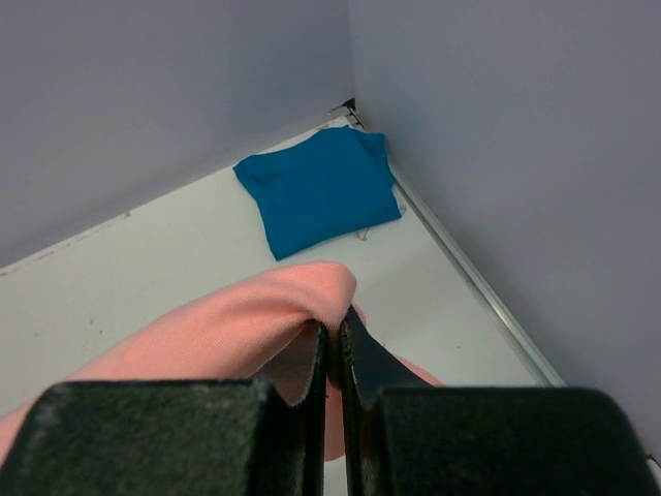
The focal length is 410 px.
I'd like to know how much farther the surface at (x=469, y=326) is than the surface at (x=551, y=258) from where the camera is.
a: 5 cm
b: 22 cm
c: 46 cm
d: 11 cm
d
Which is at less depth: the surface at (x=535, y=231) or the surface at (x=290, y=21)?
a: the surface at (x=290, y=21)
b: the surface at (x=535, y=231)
b
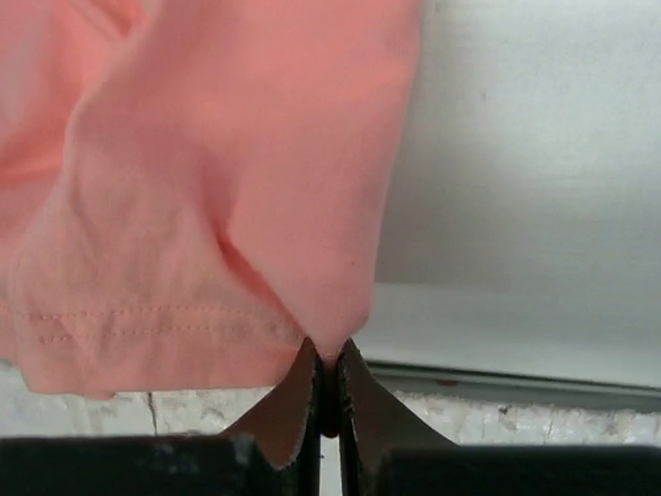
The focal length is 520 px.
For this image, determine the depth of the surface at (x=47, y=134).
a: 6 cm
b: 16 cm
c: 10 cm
b
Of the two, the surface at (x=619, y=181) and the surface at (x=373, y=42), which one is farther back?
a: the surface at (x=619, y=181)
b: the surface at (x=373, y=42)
a
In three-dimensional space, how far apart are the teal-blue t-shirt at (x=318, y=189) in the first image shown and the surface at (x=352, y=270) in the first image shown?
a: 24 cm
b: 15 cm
b
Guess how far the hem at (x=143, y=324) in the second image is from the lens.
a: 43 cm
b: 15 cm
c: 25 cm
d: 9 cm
b
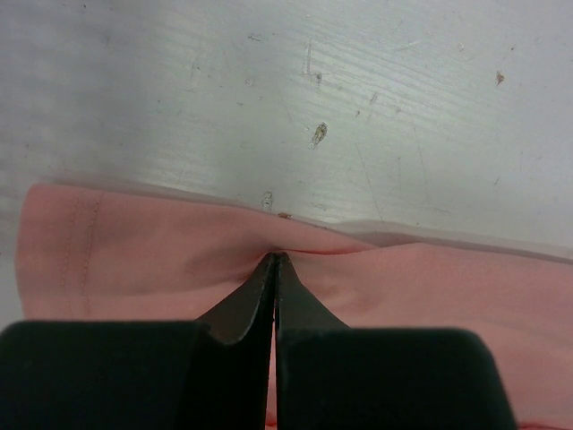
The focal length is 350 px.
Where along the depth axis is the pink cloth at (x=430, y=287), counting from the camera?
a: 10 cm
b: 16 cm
b
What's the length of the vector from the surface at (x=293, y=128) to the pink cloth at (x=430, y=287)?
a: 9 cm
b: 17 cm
a
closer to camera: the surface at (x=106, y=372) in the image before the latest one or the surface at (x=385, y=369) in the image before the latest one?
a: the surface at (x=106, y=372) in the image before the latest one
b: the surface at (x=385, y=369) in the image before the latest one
a
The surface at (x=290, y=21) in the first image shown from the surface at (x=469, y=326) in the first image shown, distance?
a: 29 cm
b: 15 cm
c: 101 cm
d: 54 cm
d
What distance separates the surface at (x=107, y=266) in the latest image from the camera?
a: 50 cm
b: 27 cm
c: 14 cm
c
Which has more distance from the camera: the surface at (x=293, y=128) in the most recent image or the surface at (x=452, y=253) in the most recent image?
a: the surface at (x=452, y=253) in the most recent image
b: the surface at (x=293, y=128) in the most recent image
a
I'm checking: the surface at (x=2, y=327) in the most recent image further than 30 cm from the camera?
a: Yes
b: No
b
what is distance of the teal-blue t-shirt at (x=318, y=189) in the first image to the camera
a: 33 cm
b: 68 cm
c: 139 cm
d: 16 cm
b
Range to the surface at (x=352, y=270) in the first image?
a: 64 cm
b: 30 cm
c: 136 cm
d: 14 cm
a
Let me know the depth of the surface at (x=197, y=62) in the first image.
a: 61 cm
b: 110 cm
a
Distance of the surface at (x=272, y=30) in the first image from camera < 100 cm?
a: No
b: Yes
b
